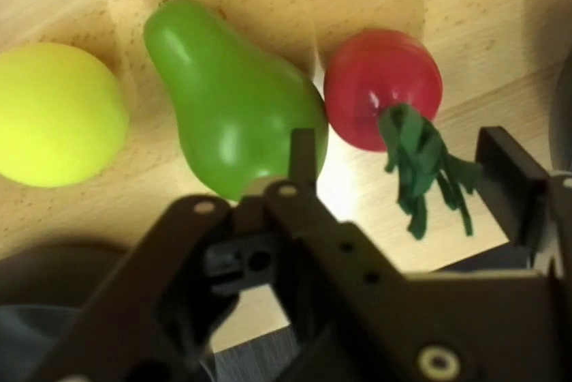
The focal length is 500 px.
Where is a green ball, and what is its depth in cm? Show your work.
Position in the image: (44, 110)
Edge pixels: (22, 46), (67, 185)
Size in the image = sqrt((67 - 22)^2 + (185 - 46)^2) = 146 px
Actual size: about 5.9 cm
Depth = focal length * actual size / size in the image = 500 * 5.9 / 146 = 20.2 cm
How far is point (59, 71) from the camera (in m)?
0.202
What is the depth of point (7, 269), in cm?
25.2
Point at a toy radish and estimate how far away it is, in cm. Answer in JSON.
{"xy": [383, 81], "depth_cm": 19.1}
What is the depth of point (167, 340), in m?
0.078
